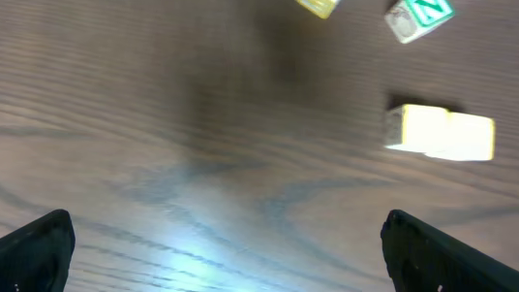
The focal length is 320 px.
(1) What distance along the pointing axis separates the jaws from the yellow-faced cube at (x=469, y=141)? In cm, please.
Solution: 11.9 cm.
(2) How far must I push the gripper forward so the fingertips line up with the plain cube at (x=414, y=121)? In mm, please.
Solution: 127 mm.
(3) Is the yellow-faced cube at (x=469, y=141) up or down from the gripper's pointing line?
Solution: Down.
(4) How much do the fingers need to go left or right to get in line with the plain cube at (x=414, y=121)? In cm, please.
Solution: 13.5 cm right.
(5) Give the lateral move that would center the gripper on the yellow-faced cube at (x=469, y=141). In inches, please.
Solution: 6.8 in right.
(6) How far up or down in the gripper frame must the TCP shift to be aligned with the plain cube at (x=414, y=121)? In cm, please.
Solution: 2.8 cm down.
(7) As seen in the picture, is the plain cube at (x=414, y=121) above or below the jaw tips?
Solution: Above.
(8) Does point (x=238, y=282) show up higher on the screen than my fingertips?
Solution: No.
